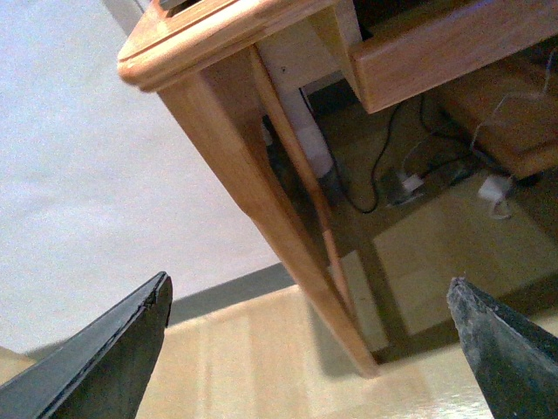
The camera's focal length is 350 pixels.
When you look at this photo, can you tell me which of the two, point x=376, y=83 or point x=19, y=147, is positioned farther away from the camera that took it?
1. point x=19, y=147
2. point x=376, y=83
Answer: 1
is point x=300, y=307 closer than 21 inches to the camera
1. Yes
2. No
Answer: 2
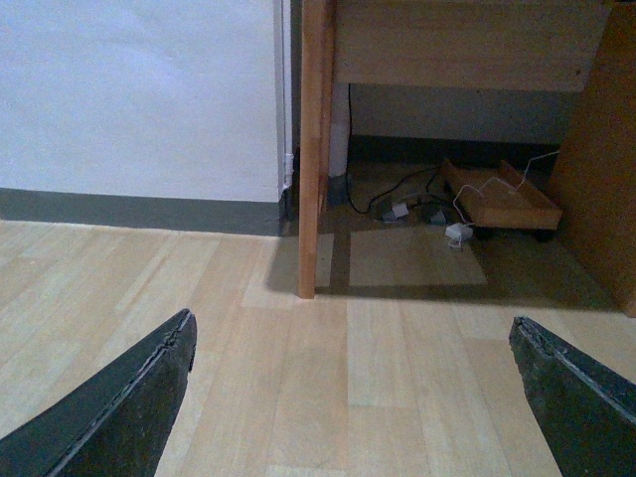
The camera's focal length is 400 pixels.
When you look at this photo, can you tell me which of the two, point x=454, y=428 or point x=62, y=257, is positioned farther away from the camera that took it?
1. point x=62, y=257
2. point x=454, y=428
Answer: 1
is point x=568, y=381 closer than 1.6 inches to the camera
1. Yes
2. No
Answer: 2
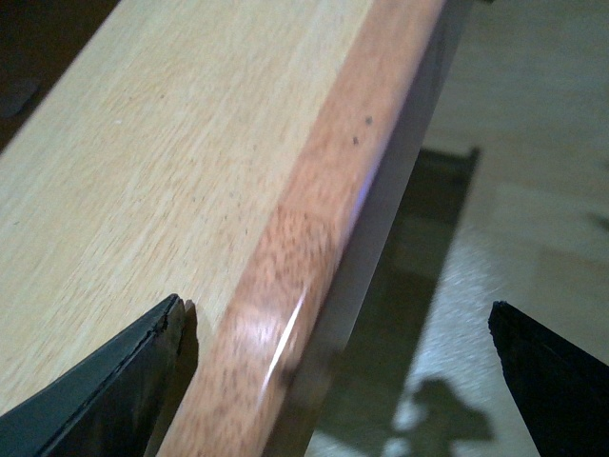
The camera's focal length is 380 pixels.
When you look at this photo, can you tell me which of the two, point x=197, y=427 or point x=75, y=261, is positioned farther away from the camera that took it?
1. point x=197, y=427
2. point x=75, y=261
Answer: 2
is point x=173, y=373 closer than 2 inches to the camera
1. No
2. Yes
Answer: 1
